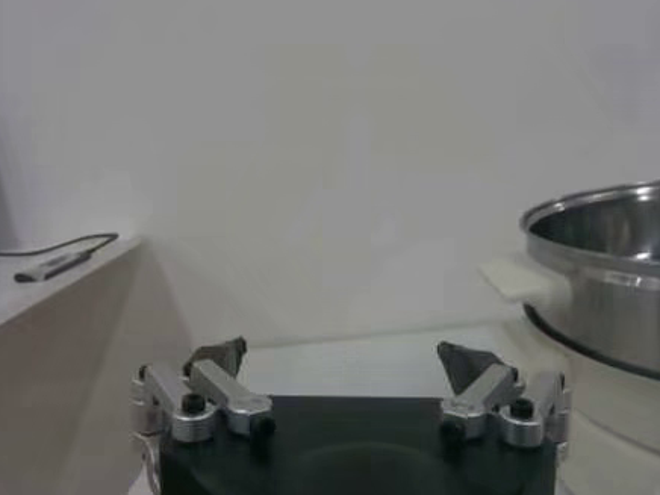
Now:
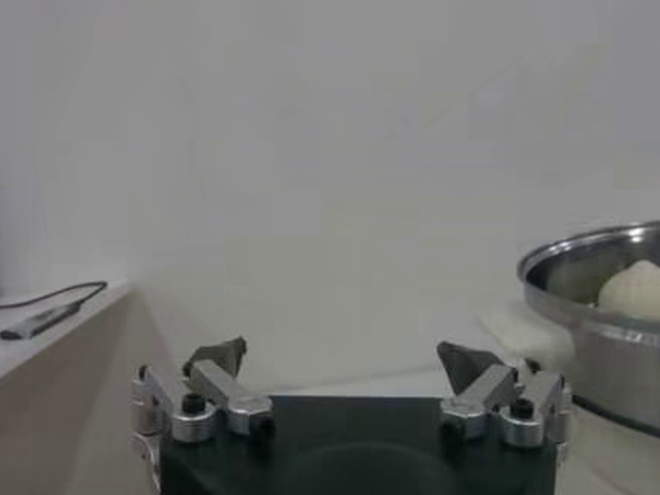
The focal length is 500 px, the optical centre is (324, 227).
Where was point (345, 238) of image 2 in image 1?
[354, 196]
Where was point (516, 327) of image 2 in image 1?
[516, 276]
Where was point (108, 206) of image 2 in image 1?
[119, 159]
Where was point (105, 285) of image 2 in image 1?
[115, 236]
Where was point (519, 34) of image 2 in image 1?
out of view
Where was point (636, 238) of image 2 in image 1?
[642, 197]
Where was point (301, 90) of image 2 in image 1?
[313, 45]
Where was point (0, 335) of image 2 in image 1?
[15, 278]
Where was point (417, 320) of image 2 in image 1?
[422, 279]
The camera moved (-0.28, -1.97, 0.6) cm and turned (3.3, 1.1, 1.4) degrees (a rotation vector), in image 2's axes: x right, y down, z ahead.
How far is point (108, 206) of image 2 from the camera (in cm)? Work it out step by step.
Same point in image 1: (119, 159)
Lens distortion: small
Without the rotation = (119, 159) rotated by (-3.3, -1.1, -1.4) degrees = (108, 193)
Disparity in y = 193 - 206 = -13 px
Pixels from centre = 193 - 227 = -34 px
Depth = (focal length * move down - pixels from centre * move ahead) / disparity = (500 * (-1.97) - (-34) * 0.6) / (-13) = (-985 - (-20.4)) / (-13) = -964.6 / (-13) = 74.2 cm
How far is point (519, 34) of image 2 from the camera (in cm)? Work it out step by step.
Same point in image 1: out of view, so can't triangulate
Depth ~ 66.9 cm
